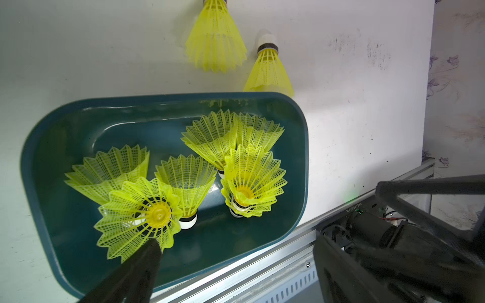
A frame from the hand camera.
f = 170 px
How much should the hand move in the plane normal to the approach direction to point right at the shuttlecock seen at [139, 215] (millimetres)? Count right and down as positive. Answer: (-99, 42)
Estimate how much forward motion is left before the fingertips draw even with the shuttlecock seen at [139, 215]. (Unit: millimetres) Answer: 60
